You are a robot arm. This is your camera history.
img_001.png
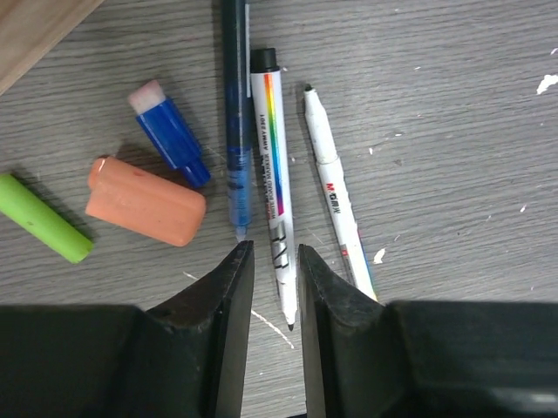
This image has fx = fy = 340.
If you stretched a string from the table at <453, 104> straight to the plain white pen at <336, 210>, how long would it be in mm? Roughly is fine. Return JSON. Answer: {"value_mm": 68}
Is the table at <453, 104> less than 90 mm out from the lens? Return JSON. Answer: {"value": false}
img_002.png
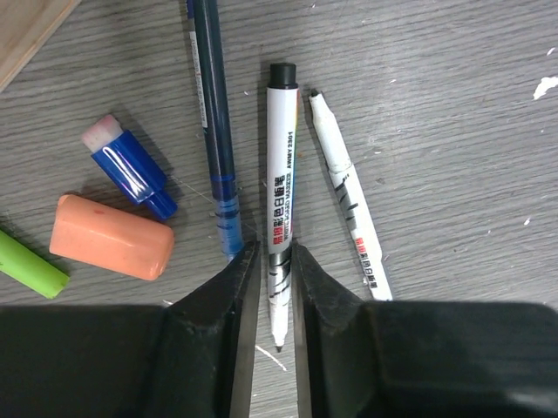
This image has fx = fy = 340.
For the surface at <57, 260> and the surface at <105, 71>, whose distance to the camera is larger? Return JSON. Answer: {"value": "surface at <57, 260>"}
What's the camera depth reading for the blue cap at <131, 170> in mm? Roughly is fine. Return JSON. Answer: {"value_mm": 117}
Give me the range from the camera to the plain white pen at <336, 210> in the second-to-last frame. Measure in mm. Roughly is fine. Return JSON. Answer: {"value_mm": 149}
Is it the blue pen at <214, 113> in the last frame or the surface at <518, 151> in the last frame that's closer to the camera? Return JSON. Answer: {"value": "blue pen at <214, 113> in the last frame"}
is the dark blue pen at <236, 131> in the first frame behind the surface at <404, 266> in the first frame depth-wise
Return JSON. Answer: {"value": false}
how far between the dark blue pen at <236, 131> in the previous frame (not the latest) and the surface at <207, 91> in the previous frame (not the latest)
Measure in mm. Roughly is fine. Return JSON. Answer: {"value_mm": 19}
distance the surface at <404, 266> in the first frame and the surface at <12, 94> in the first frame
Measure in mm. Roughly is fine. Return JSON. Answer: {"value_mm": 185}
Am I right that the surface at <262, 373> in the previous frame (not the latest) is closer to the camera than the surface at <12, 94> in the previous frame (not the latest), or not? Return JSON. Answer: {"value": false}
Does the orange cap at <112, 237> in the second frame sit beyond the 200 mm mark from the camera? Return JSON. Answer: {"value": false}
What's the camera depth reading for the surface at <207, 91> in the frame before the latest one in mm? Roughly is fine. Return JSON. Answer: {"value_mm": 128}
